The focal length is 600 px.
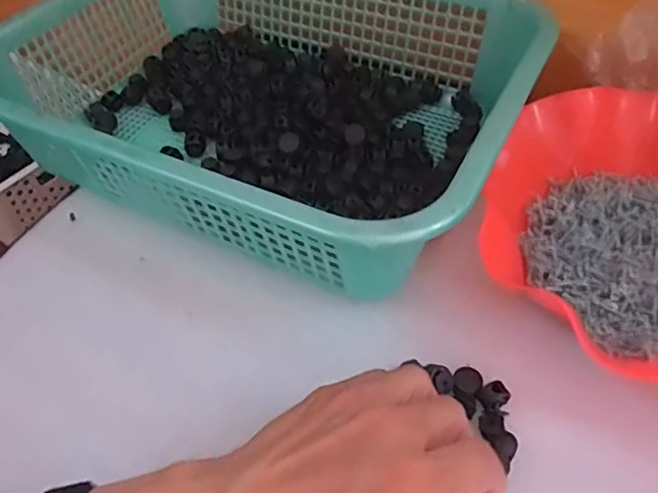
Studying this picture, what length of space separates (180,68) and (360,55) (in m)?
0.170

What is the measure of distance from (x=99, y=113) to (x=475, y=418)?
39.5 cm

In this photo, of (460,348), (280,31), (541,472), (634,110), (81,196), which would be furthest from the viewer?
(280,31)

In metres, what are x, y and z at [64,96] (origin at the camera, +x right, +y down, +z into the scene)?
(-0.229, -0.130, 0.512)

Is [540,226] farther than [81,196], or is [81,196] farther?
[81,196]

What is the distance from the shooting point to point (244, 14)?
587mm

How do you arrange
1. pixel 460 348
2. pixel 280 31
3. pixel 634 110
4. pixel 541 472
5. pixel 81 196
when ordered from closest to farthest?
pixel 541 472 → pixel 460 348 → pixel 634 110 → pixel 81 196 → pixel 280 31

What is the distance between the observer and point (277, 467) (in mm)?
258

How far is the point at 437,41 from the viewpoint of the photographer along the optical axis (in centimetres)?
51.2

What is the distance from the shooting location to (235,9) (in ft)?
1.931

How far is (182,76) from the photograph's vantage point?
547 millimetres

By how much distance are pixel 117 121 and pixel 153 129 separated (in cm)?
3.7

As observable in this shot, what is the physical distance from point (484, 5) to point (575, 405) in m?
0.313

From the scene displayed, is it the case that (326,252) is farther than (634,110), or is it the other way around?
(634,110)

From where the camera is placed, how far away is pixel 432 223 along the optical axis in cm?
30.6

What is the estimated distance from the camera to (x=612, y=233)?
1.328 ft

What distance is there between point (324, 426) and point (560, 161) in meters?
0.281

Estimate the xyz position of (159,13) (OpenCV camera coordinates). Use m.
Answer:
(-0.167, -0.230, 0.580)

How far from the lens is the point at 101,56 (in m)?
0.534

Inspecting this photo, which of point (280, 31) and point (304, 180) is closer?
point (304, 180)

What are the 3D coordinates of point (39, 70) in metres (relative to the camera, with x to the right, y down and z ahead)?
(-0.241, -0.147, 0.491)

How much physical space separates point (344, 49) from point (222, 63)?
0.115 m

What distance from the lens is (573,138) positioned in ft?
1.443
